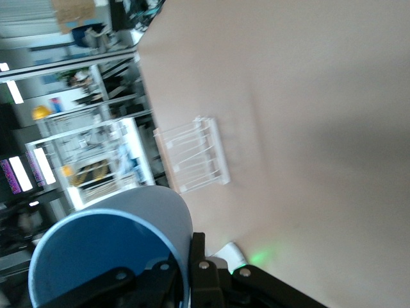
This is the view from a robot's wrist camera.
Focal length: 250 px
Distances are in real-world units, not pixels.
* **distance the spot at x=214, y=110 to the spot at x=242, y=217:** 15.1 in
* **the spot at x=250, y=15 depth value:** 20.0 in
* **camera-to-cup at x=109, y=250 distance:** 7.1 in
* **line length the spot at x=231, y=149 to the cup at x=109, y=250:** 24.6 in
